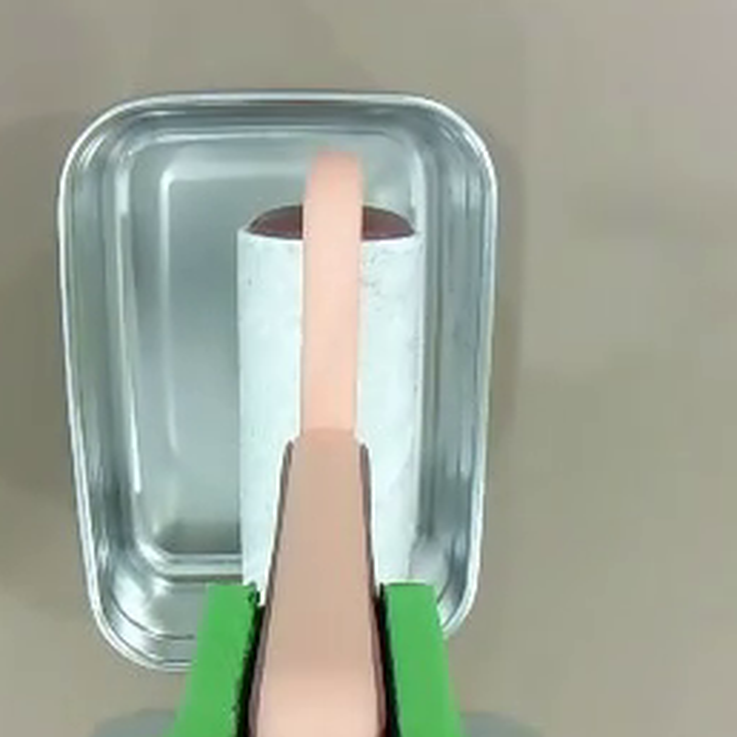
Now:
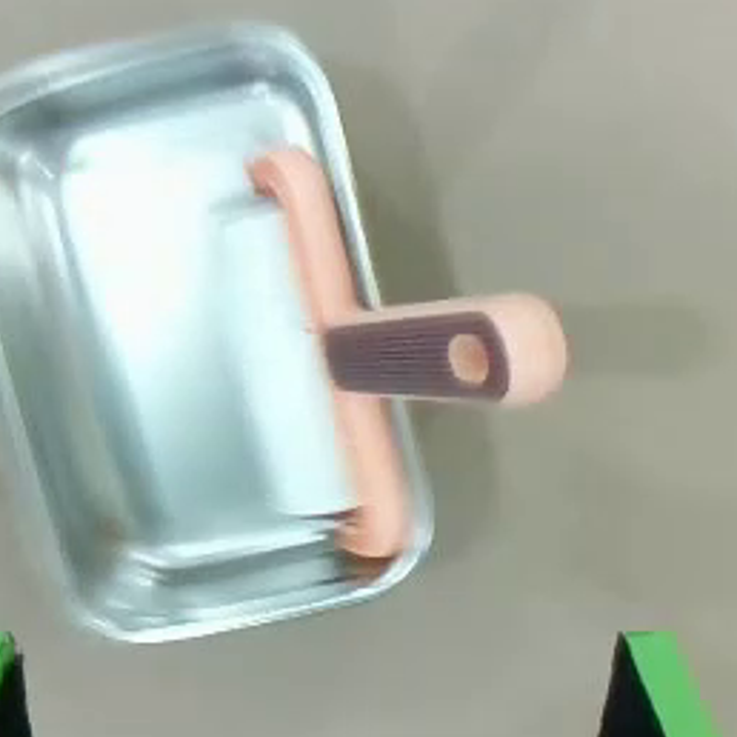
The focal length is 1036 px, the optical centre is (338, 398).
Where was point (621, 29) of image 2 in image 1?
[727, 148]
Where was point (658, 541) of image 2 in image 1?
[617, 613]
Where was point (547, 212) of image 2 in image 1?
[610, 306]
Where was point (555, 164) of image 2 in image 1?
[631, 262]
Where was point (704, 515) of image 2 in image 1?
[661, 597]
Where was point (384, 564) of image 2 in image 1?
hidden
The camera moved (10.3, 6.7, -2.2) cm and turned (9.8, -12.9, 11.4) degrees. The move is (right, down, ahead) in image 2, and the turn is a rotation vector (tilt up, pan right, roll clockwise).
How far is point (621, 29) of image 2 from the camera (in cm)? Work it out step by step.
Match in image 1: (727, 148)
Lens distortion: too large to triangulate
Depth by eye ≈ 35.4 cm
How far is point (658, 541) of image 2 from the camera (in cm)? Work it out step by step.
Match in image 1: (617, 613)
Lens distortion: too large to triangulate
Depth by eye ≈ 37.7 cm
